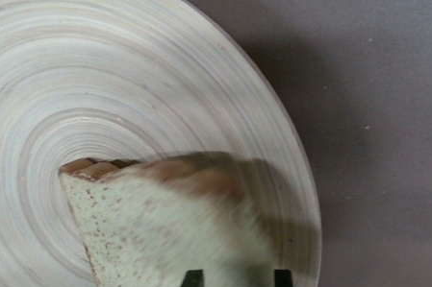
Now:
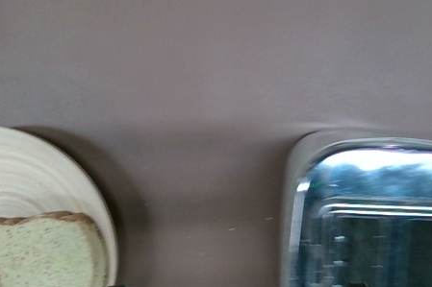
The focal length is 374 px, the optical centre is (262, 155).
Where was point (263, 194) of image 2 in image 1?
out of view
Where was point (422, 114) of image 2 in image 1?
out of view
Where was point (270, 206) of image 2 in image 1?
out of view
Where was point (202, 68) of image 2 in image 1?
out of view
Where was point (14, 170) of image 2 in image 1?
[93, 60]
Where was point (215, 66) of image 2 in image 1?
out of view
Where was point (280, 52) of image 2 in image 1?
out of view
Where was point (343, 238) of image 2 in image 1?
out of view
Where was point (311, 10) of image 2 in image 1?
out of view
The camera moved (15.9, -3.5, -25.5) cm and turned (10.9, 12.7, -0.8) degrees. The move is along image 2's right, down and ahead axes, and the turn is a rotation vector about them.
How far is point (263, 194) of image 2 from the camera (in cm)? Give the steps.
Same point in image 1: out of view, so can't triangulate
Depth by eye ≈ 46.0 cm
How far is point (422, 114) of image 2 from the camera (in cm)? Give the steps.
Same point in image 1: out of view, so can't triangulate
Depth by eye ≈ 44.3 cm
